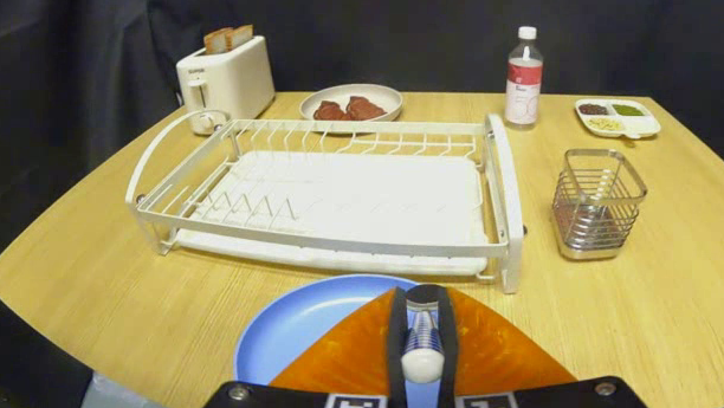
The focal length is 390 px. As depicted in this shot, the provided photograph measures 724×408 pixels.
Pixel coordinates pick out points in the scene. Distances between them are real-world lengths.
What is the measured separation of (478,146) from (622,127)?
0.28 metres

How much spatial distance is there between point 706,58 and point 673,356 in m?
0.86

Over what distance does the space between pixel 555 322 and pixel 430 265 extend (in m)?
0.13

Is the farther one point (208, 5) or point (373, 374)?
point (208, 5)

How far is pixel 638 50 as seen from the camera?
2.166ft

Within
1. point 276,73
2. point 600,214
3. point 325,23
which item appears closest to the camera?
point 600,214

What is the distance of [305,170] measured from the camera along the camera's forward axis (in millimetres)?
550

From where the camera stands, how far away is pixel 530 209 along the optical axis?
423 mm

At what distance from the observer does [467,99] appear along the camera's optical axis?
76.5 centimetres

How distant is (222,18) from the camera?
852 millimetres

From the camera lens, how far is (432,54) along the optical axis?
0.80 metres

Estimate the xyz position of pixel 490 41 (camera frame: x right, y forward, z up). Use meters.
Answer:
(0.279, 0.748, 0.405)

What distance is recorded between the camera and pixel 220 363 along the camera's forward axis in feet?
0.94

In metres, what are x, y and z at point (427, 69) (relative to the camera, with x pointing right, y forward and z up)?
(0.147, 0.829, 0.353)

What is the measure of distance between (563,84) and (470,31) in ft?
0.88

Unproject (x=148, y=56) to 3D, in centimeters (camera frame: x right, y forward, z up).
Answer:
(-61.9, 89.3, 42.9)

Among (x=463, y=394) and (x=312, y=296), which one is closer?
(x=463, y=394)

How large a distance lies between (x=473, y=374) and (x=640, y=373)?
0.783 feet

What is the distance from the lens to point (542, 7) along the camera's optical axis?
66.2 centimetres

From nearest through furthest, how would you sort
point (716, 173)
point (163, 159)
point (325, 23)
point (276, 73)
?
point (716, 173), point (163, 159), point (325, 23), point (276, 73)

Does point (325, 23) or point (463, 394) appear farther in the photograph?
point (325, 23)

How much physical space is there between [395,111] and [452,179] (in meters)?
0.23

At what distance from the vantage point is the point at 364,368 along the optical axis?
3.78 inches
